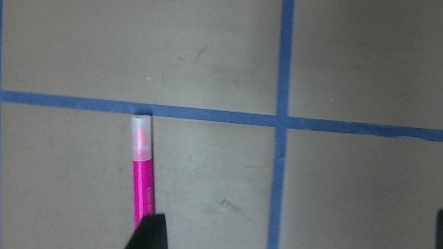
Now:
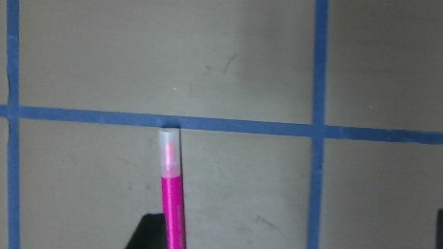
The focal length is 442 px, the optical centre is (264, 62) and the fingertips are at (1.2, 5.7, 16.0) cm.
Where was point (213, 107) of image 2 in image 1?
[184, 96]
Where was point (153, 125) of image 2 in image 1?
[127, 112]
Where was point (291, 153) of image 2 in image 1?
[255, 141]
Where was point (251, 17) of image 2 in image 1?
[222, 13]
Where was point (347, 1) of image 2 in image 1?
[313, 0]
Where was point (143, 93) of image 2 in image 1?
[118, 81]
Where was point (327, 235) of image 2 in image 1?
[288, 218]
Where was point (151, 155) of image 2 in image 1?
[124, 140]
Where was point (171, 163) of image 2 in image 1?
[142, 148]
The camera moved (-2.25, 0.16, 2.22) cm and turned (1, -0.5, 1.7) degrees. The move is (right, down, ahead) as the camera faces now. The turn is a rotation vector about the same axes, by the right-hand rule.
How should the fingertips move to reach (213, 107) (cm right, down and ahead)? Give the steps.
Match in image 1: (184, 96)
Lens distortion: small
With the camera's turn undone = (184, 96) rotated by (-1, 0.5, -1.7) degrees = (189, 106)
Disparity in x = 189 - 213 = -24 px
Pixels from centre = 189 - 264 = -75 px
Depth = (focal length * move right - pixels from centre * move ahead) / disparity = (442 * (-2.25) - (-75) * 2.22) / (-24) = (-994.5 - (-166.5)) / (-24) = -828 / (-24) = 34.5 cm
Right of the camera = (x - centre x) * depth / focal length = (213 - 264) * 34.5 / 442 = -4.0 cm
Down from the camera = (y - centre y) * depth / focal length = (107 - 62) * 34.5 / 442 = 3.5 cm
Offset = (right, down, depth) - fingertips = (-4.0, 3.5, 34.5) - (1.2, 5.7, 16.0) = (-5.2, -2.2, 18.5) cm
Between the fingers? no
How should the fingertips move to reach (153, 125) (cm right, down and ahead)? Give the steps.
Match in image 1: (127, 112)
Lens distortion: small
With the camera's turn undone = (127, 112) rotated by (-1, 0.5, -1.7) degrees = (133, 124)
Disparity in x = 133 - 153 = -20 px
Pixels from centre = 133 - 264 = -131 px
Depth = (focal length * move right - pixels from centre * move ahead) / disparity = (442 * (-2.25) - (-131) * 2.22) / (-20) = (-994.5 - (-290.82)) / (-20) = -703.68 / (-20) = 35.2 cm
Right of the camera = (x - centre x) * depth / focal length = (153 - 264) * 35.2 / 442 = -8.8 cm
Down from the camera = (y - centre y) * depth / focal length = (125 - 62) * 35.2 / 442 = 5.0 cm
Offset = (right, down, depth) - fingertips = (-8.8, 5.0, 35.2) - (1.2, 5.7, 16.0) = (-10.0, -0.7, 19.2) cm
Between the fingers? no
